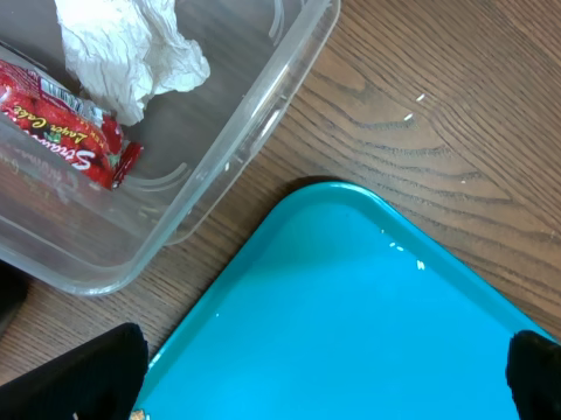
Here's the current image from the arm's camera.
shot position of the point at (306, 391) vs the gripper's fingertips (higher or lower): lower
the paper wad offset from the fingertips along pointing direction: 12.1 centimetres
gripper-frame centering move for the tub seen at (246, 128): left 2.9 centimetres; up 3.9 centimetres
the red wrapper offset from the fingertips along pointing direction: 12.1 centimetres
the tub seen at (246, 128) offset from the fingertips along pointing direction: 6.4 centimetres
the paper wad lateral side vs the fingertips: left
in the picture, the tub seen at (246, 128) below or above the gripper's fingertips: above
